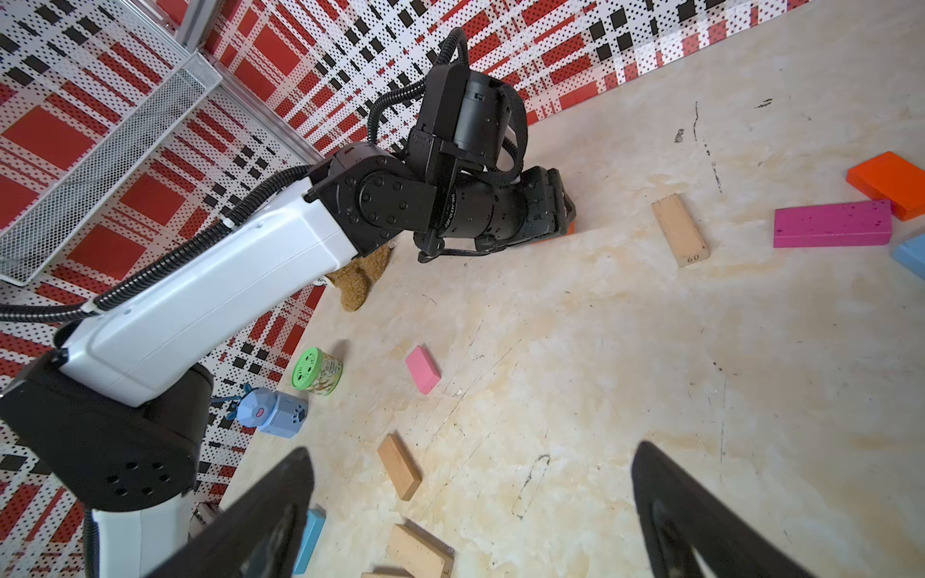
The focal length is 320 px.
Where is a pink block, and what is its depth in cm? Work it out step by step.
Position in the image: (849, 223)
Opposite edges: (831, 205), (833, 246)
Span in the image = sqrt((833 - 831)^2 + (246 - 205)^2) = 41 px
Actual span: about 3.0 cm
Depth = focal length * actual span / span in the image = 320 * 3.0 / 41 = 23.4 cm
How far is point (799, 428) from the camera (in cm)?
21.4
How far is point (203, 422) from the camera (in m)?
0.27
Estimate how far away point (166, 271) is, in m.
0.22
